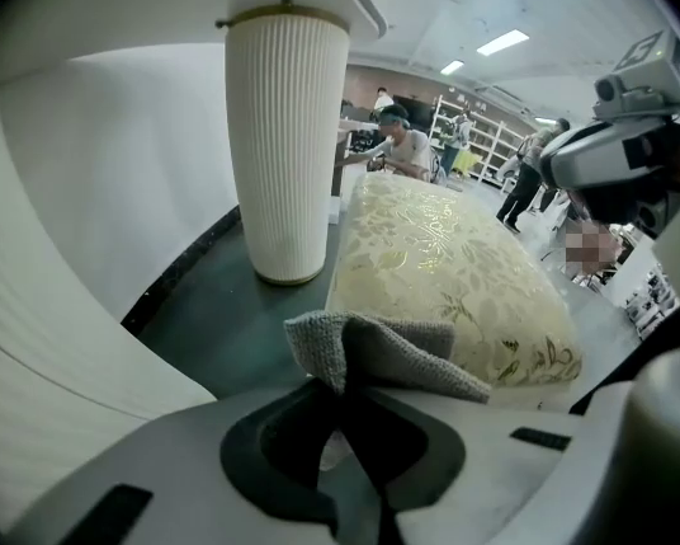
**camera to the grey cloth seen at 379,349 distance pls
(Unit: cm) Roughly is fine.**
I'd estimate 9 cm.

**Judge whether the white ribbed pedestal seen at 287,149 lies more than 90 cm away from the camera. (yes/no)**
no

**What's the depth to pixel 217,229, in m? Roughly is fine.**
That's 0.75 m.

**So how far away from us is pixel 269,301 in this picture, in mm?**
Close to 594 mm.

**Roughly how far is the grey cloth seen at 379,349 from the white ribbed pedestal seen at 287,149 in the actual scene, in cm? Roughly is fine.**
Looks like 44 cm.

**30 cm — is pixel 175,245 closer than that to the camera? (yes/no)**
no

